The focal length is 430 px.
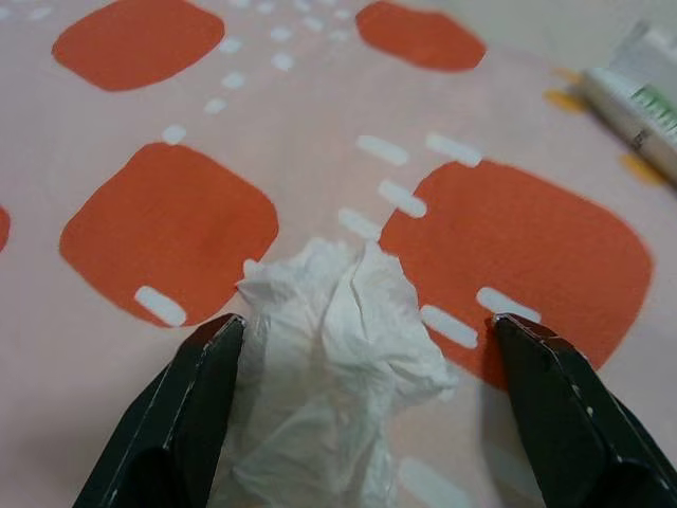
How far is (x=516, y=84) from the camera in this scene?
6.12 inches

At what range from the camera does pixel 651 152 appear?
0.439 ft

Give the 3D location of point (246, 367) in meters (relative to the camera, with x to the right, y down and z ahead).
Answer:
(-0.023, 0.027, 0.102)

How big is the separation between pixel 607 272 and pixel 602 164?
0.128 ft

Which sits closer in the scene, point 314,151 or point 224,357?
point 224,357

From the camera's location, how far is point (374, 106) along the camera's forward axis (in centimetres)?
14.7

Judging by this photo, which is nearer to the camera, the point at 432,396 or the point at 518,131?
the point at 432,396

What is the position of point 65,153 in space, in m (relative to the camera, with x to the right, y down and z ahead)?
(-0.090, -0.032, 0.140)

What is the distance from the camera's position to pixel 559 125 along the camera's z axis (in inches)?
5.61

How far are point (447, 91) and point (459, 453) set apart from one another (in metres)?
0.116

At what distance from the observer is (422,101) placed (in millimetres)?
148

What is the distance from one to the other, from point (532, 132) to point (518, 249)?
4.6 centimetres

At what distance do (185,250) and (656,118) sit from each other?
153 millimetres

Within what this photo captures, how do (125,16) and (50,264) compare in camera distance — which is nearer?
(50,264)

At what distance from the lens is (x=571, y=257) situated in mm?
116

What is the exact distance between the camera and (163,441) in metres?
0.065

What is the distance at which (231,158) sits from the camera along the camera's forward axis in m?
0.135

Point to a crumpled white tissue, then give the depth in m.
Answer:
(339, 361), 0.099 m
